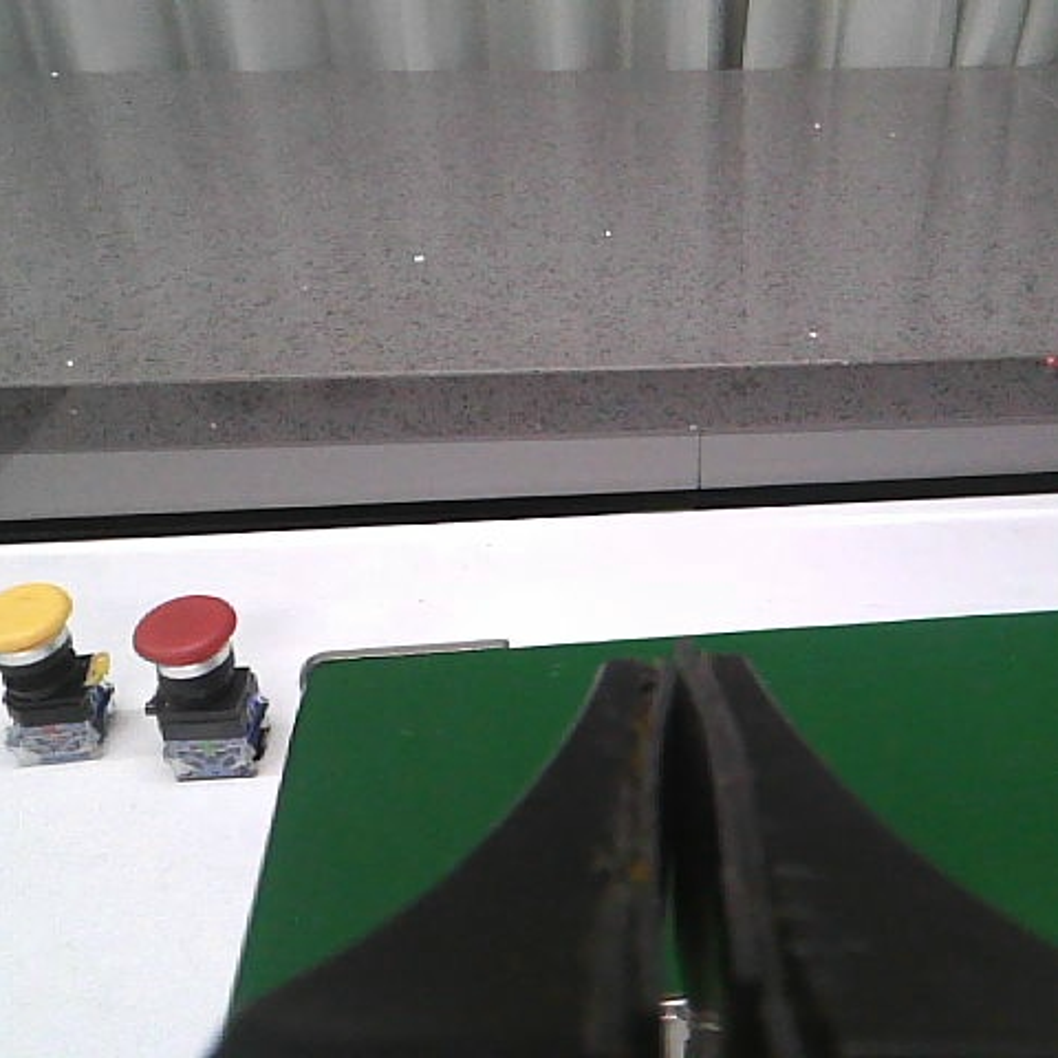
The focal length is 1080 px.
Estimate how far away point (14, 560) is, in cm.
58.2
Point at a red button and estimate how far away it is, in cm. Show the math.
Position in the image: (188, 629)
Endpoints: (135, 630), (232, 630)
Size in pixels = 232 - 135 = 97 px
Real size ≈ 3.7 cm
Distance from the camera = focal length × real size / size in pixels = 1080 × 3.7 / 97 = 41.2 cm
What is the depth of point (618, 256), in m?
0.695
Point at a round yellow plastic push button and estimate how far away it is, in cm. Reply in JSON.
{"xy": [20, 618], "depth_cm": 43.5}
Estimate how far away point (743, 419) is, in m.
0.594
